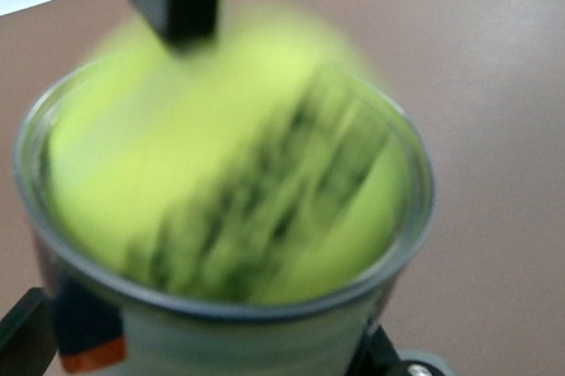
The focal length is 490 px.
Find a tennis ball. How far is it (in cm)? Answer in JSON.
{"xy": [228, 169], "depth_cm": 10.2}
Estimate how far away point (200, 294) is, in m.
0.09
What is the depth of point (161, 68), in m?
0.11
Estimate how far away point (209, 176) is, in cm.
10.1
